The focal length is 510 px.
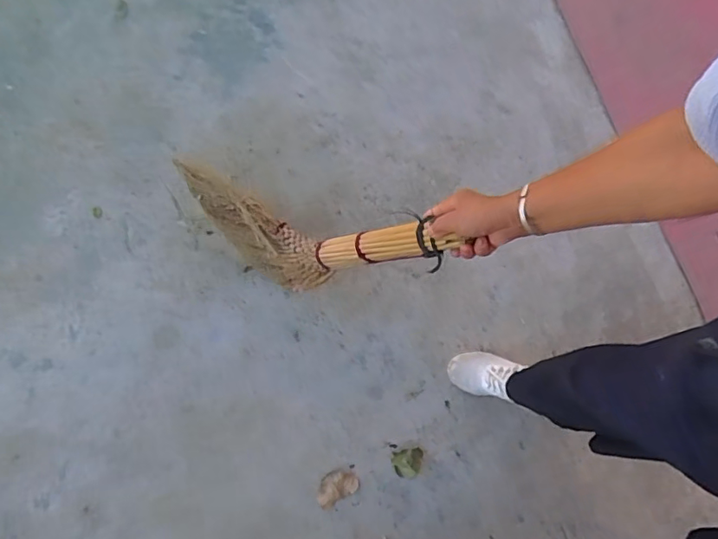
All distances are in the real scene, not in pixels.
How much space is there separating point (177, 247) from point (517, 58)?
931mm

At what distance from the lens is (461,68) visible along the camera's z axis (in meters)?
1.244

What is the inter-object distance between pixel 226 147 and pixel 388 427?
724mm

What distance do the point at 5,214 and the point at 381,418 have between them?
0.982m

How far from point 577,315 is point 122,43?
4.164 feet

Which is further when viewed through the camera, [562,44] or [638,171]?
[562,44]

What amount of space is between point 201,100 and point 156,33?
0.717ft

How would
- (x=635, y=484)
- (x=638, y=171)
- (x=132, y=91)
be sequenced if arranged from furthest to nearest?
(x=132, y=91)
(x=635, y=484)
(x=638, y=171)

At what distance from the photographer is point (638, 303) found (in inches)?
46.05

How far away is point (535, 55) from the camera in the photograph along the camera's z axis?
1.268 m

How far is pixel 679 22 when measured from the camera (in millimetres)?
1274

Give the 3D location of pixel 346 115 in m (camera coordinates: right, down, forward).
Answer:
(-0.031, -0.367, 1.226)

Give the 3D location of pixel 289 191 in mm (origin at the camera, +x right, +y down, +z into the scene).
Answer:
(-157, -176, 1166)

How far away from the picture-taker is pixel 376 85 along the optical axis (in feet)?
4.064

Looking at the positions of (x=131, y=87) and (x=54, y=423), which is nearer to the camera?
(x=54, y=423)

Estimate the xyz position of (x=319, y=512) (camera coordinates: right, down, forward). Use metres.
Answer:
(-0.082, 0.501, 1.059)

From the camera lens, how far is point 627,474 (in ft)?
3.610

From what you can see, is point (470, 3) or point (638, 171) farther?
point (470, 3)

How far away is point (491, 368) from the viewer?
107.6 cm

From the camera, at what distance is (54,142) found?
122.1 centimetres

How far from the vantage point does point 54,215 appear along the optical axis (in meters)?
1.192

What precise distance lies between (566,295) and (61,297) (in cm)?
112.7

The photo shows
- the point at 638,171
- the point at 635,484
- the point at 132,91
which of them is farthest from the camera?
the point at 132,91
